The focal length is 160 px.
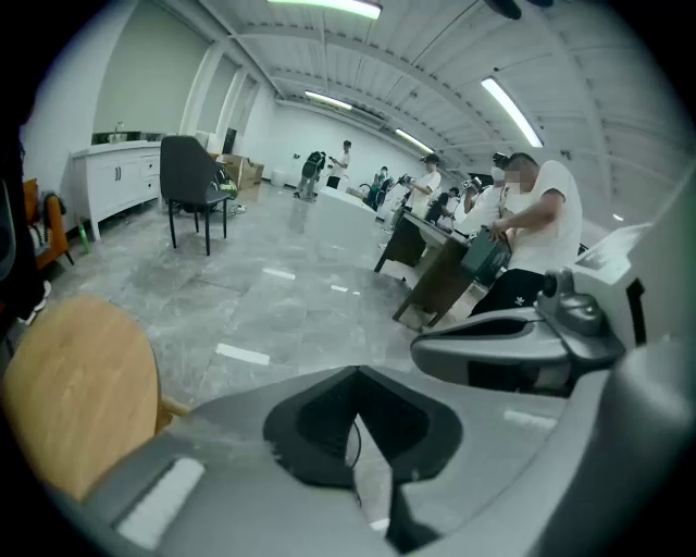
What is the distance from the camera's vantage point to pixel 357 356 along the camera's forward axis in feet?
2.91

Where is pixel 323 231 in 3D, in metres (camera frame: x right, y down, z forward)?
(-0.384, -0.652, 1.928)

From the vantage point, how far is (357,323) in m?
1.10

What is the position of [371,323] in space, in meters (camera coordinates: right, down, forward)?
(0.117, 0.280, 1.156)

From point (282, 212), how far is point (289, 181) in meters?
3.08

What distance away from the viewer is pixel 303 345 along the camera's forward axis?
81.1 cm

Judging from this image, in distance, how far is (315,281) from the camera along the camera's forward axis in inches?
51.08

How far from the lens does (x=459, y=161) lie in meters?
3.43

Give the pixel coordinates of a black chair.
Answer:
[194,180]

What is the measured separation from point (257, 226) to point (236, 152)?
10.907 ft

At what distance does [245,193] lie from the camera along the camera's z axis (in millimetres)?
2629

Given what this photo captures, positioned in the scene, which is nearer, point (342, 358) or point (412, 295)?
point (342, 358)

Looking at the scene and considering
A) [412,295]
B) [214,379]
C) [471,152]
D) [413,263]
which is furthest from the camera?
[471,152]

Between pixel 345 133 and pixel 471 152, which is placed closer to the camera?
pixel 471 152

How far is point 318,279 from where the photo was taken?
1.34 metres

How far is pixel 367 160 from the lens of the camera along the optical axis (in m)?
4.21

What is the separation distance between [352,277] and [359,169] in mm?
4426

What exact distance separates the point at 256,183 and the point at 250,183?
533mm
